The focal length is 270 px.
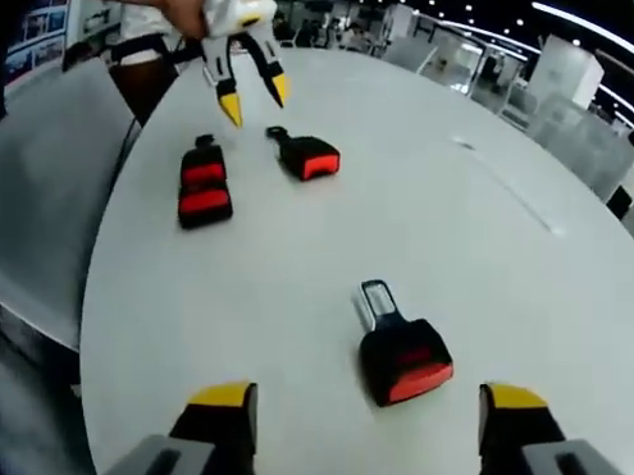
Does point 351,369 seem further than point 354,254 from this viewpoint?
No

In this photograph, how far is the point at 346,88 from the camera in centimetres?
64.1

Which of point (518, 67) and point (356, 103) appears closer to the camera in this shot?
point (356, 103)

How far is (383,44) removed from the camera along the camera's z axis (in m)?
4.49

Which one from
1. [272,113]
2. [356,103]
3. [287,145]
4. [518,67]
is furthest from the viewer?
[518,67]

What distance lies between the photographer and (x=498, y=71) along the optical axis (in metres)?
3.67

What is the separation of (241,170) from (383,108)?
1.303 feet

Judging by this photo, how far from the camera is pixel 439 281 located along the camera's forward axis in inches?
8.56

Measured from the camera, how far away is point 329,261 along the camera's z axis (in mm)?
222

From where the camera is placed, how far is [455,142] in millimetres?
472

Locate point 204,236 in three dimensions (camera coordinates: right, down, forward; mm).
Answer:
(-102, -3, 231)

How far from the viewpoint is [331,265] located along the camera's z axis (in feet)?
0.72

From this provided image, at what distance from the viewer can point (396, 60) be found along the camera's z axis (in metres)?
1.45

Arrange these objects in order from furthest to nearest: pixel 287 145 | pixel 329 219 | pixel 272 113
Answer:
pixel 272 113 > pixel 287 145 > pixel 329 219

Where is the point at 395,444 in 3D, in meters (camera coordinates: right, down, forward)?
(0.044, 0.125, 0.124)

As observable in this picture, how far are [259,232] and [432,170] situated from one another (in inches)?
10.33

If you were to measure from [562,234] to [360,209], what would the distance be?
35.6cm

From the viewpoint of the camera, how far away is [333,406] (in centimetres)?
14.2

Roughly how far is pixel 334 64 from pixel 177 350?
1.15m

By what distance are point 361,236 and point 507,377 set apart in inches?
7.05

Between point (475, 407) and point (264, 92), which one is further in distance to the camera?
point (264, 92)

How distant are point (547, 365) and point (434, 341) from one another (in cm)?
14.3

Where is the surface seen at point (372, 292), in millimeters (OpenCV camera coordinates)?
(40, 40, 192)
